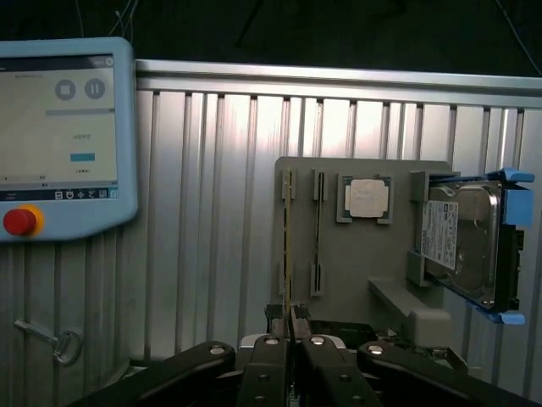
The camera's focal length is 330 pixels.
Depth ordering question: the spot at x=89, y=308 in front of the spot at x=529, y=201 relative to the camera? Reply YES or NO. NO
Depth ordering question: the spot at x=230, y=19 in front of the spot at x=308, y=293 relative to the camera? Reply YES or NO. NO
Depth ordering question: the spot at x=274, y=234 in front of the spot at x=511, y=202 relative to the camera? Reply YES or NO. NO
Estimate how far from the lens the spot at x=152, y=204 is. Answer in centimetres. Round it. It's roughly 41 cm from the lens.
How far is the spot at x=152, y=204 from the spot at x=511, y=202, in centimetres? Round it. I get 36 cm.
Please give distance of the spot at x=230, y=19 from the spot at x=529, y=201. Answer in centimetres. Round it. My estimate is 118 cm.
